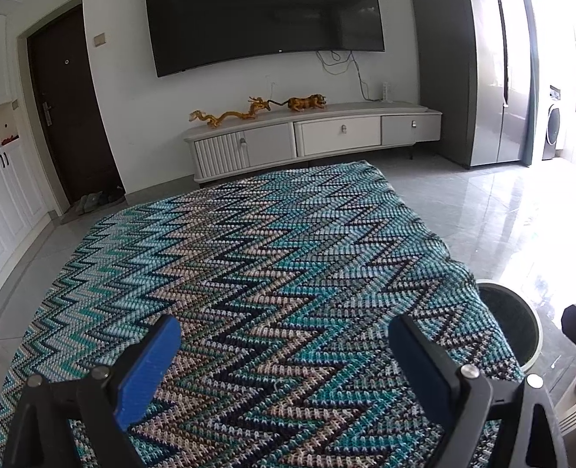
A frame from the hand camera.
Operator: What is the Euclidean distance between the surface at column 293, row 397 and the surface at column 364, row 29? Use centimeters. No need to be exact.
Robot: About 208 centimeters.
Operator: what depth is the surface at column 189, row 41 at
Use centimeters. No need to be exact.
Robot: 123 centimeters or so.
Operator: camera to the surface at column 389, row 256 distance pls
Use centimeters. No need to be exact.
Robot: The depth is 29 centimeters.
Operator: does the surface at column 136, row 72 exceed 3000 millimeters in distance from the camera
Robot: nope
